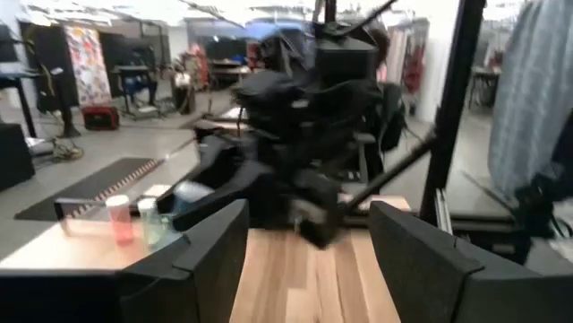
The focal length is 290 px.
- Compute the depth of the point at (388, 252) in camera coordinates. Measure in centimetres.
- 9.0 centimetres, roughly.
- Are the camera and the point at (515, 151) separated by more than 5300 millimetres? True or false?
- False.
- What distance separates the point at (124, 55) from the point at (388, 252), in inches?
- Straight line: 222.2 inches.
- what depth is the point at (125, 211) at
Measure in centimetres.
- Maybe 38.1 centimetres.
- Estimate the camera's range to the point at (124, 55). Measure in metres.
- About 4.702 metres.
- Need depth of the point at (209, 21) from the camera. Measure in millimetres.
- Estimated at 4750 millimetres.
